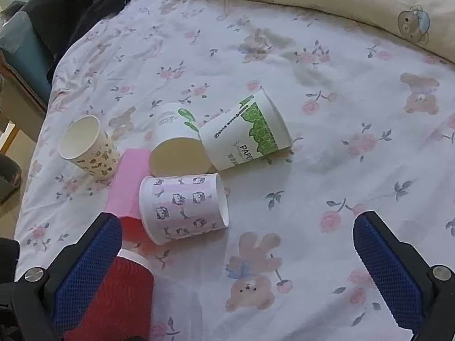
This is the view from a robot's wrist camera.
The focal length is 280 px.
- Longest visible extent of the green-printed cup at pixel x=252, y=130, in cm? Answer in a sentence.
- The estimate for the length of the green-printed cup at pixel x=252, y=130 is 8.2 cm.
- Determine the physical width of the green-printed cup at pixel x=252, y=130. Answer in cm. Answer in a sentence.
- The estimated width of the green-printed cup at pixel x=252, y=130 is 5.5 cm.
- The pink box at pixel x=123, y=202 and the white cup at pixel x=84, y=145: distance, in cm? Answer in a sentence.
- The pink box at pixel x=123, y=202 and the white cup at pixel x=84, y=145 are 11.4 cm apart.
